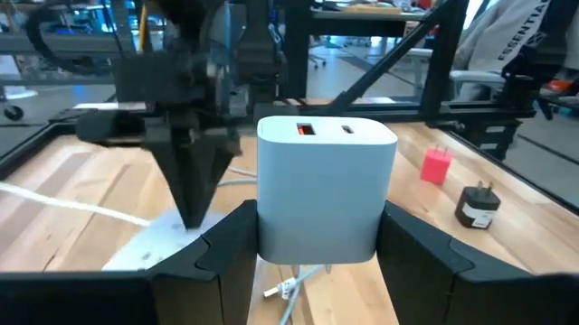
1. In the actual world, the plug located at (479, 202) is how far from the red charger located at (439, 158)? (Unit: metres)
0.105 metres
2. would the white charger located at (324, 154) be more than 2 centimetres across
yes
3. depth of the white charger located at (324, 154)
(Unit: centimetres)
8.4 centimetres
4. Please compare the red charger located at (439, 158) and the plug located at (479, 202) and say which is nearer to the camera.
the plug
